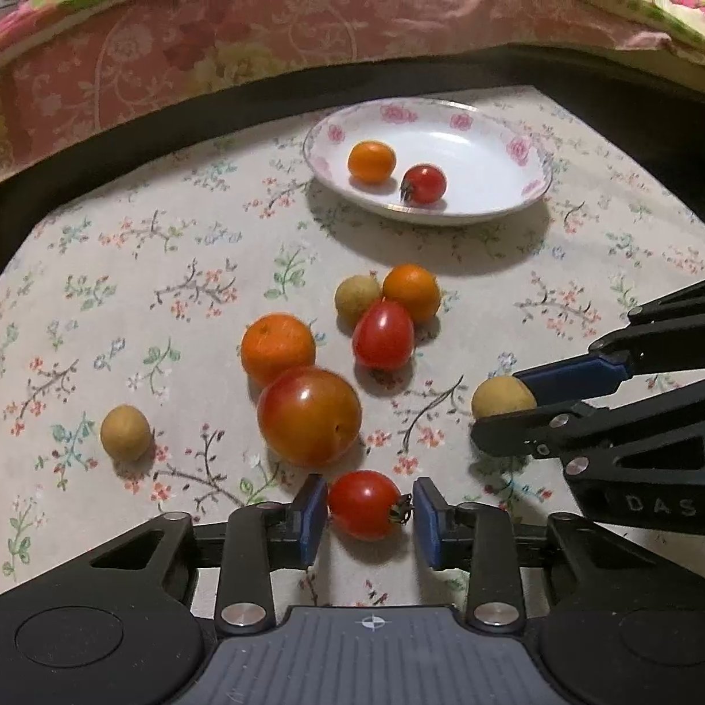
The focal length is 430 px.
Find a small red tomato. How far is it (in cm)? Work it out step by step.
Location: (365, 504)
Endpoints: (355, 538), (369, 470)
Size in the image = sqrt((369 - 355)^2 + (538 - 470)^2) = 69 px
Real size: about 2.5 cm
Distance from the camera = focal length * real size / size in the image = 430 * 2.5 / 69 = 15.6 cm
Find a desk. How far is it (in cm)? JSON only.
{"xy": [632, 190], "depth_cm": 31.3}
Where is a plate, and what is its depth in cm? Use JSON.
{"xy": [495, 213], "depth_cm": 23.1}
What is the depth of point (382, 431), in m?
0.197
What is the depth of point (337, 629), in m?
0.056
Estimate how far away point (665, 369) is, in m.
0.141
